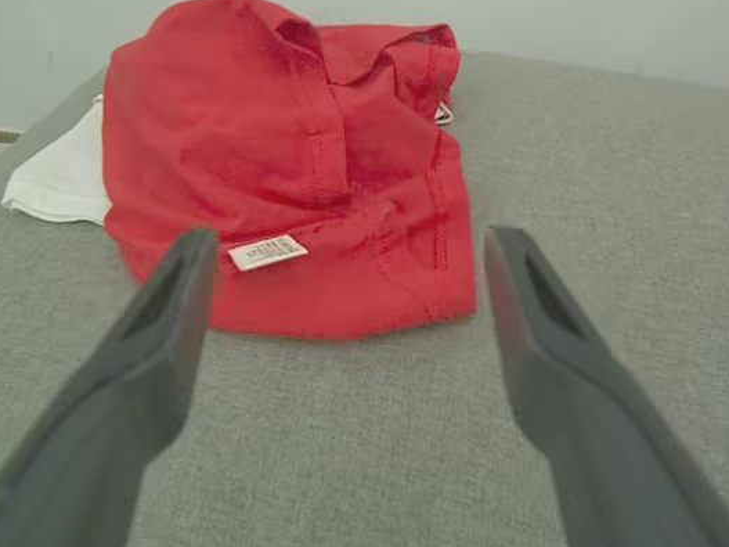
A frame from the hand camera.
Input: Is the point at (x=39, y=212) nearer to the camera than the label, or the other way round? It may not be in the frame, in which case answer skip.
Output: label
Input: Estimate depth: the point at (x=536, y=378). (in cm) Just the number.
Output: 8.5
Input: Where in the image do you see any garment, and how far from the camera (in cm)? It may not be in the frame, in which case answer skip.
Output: (x=291, y=168), 30.9cm
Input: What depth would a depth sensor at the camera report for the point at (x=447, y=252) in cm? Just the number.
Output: 30.8
